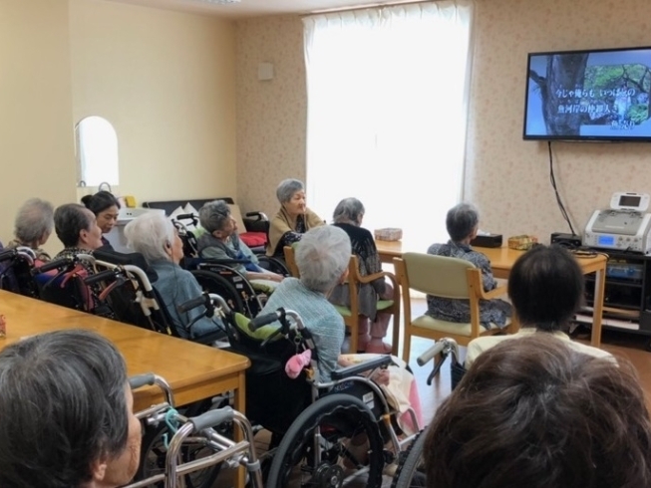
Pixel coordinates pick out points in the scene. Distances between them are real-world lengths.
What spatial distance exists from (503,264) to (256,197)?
377 cm

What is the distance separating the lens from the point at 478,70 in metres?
5.62

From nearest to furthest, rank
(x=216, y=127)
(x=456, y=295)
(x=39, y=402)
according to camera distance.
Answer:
(x=39, y=402), (x=456, y=295), (x=216, y=127)

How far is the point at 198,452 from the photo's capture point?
2.87m

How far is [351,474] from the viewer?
2397 mm

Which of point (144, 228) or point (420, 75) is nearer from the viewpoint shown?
point (144, 228)

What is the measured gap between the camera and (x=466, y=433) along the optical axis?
0.71 m

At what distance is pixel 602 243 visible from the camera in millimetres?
4758

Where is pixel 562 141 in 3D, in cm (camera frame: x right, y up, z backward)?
(172, 74, -521)

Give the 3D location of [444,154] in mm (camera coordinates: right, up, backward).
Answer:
(968, 728, -5848)

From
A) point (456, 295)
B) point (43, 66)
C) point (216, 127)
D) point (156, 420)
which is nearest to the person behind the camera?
point (156, 420)

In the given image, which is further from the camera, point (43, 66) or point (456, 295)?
point (43, 66)

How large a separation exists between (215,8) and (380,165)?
2.09 m

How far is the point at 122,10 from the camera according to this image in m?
6.20

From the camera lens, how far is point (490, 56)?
5.54 metres

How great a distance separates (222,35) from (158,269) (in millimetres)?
4616

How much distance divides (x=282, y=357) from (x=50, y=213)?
191 centimetres

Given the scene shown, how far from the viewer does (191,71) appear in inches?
269

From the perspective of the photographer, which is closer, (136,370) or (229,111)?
(136,370)

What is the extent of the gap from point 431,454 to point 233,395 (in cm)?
166

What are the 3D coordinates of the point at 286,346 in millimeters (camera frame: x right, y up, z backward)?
(-123, -323, -2265)

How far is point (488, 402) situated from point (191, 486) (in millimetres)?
2162

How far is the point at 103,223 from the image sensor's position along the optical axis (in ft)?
13.6
